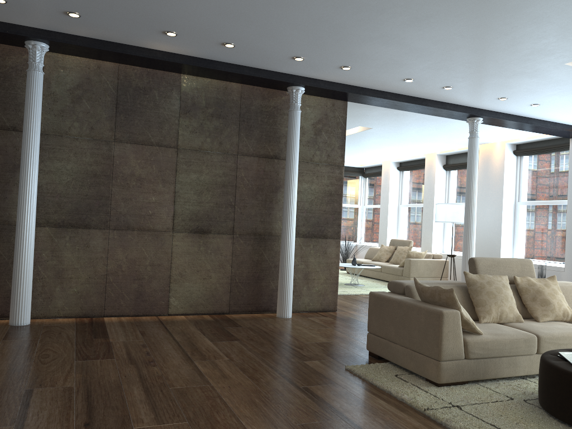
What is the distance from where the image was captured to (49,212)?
5.40 meters

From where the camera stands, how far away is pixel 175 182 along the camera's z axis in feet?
19.4

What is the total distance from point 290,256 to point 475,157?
130 inches

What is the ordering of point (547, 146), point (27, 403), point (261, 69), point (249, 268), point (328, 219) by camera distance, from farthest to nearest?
point (547, 146) > point (328, 219) > point (249, 268) > point (261, 69) > point (27, 403)

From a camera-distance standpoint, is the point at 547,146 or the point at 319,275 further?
the point at 547,146

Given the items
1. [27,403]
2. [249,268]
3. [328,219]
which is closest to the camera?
[27,403]

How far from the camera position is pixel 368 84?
6.29 metres

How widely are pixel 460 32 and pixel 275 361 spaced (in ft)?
11.1

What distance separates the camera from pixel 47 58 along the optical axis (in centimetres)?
539

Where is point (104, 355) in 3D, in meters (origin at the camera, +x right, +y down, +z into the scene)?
(-1.51, 1.17, 4.11)

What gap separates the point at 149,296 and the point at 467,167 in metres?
4.91

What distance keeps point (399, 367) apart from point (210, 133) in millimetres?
3547

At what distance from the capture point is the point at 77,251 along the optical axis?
18.1ft

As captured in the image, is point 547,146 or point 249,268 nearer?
point 249,268

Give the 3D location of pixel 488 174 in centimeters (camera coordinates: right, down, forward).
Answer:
(416, -82, 1018)

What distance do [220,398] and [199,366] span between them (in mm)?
741

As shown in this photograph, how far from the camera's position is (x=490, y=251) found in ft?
32.8

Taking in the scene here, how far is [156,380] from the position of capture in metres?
3.56

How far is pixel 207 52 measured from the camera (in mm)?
5427

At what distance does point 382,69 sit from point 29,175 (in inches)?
157

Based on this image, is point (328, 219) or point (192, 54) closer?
point (192, 54)

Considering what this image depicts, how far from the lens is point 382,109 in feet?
24.8

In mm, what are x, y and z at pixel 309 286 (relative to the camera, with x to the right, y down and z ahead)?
(318, 961, 6634)
